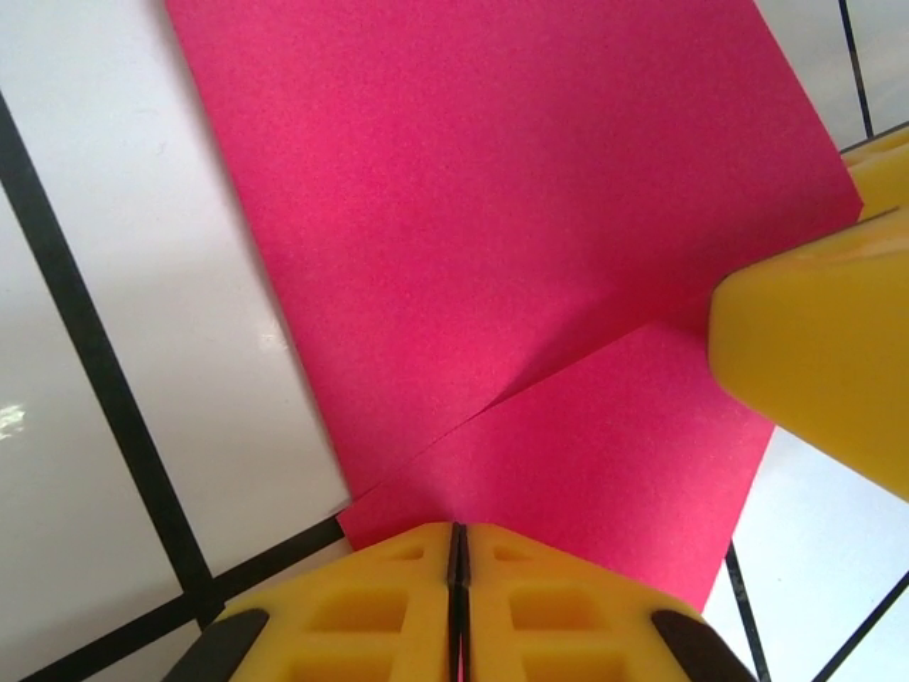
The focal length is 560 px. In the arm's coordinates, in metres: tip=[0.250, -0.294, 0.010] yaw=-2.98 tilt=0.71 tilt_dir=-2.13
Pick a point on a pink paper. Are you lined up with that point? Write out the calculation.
Pink paper: pixel (485, 185)
Where the gripper would land if it went straight down: (460, 549)
Error right in the picture ≈ 0.003 m
Error up in the picture ≈ 0.061 m
Picture right, in the arm's axes = (cos(yaw), sin(yaw)) = (cos(-2.98), sin(-2.98)) = (-0.987, -0.161)
Picture up, in the arm's axes = (-sin(yaw), cos(yaw)) = (0.161, -0.987)
Move = error right × picture right + error up × picture up = 0.003 × (-0.987, -0.161) + 0.061 × (0.161, -0.987) = (0.007, -0.061) m
New position = tip + move = (0.250, -0.294) + (0.007, -0.061) = (0.257, -0.355) m
Length of the move = √(0.007² + (-0.061)²) = 0.061 m
Lined up (within 0.02 m)? 0.061 ≥ 0.02, so no
